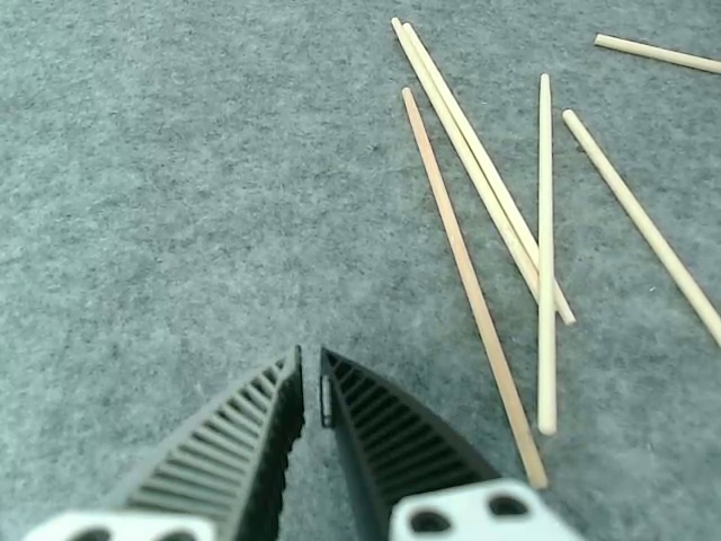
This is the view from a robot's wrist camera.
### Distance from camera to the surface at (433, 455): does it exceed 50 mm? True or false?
True.

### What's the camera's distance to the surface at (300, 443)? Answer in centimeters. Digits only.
17.2

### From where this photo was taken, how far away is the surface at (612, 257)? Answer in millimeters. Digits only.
215

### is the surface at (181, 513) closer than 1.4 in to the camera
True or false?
False.

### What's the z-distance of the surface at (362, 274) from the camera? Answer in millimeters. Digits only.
207

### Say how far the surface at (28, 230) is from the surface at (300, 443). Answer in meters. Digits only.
0.146

